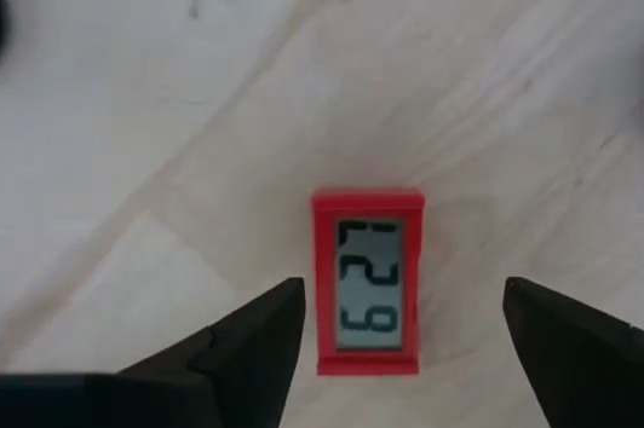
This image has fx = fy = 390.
The z-distance from the camera to the red clock near (366,281) is 5 inches.
To center on the red clock near (366,281), the arm must translate left.
